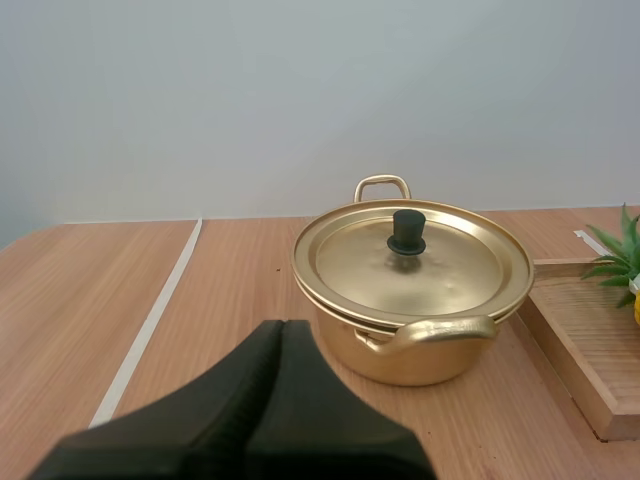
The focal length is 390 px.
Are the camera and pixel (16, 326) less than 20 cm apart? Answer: No
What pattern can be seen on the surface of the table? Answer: wood grain
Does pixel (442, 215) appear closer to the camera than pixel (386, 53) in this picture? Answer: Yes
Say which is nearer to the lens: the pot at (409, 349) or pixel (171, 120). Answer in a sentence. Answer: The pot at (409, 349) sits closer.
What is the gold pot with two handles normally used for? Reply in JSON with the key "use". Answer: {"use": "cooking food"}
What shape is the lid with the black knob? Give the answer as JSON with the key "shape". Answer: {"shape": "round"}
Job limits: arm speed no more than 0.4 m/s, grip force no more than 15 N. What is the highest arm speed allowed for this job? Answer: The highest arm speed allowed is 0.4 m/s.
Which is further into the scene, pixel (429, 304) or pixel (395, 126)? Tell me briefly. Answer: Looks like pixel (395, 126).
